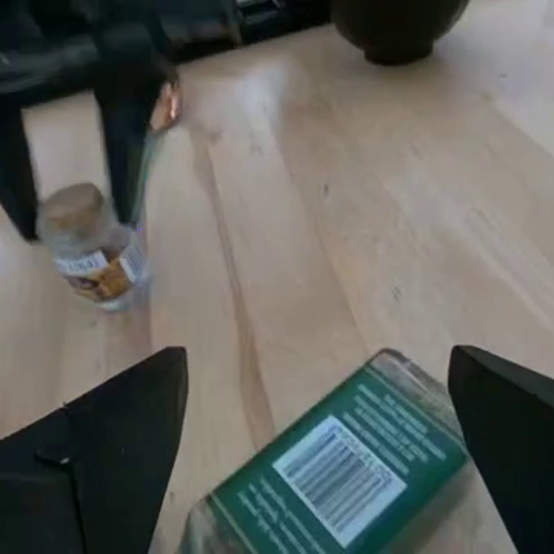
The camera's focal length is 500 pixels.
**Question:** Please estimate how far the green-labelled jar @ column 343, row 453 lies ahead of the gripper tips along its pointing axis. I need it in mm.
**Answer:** Approx. 16 mm.

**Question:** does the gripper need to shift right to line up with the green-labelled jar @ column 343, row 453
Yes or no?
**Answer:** Yes

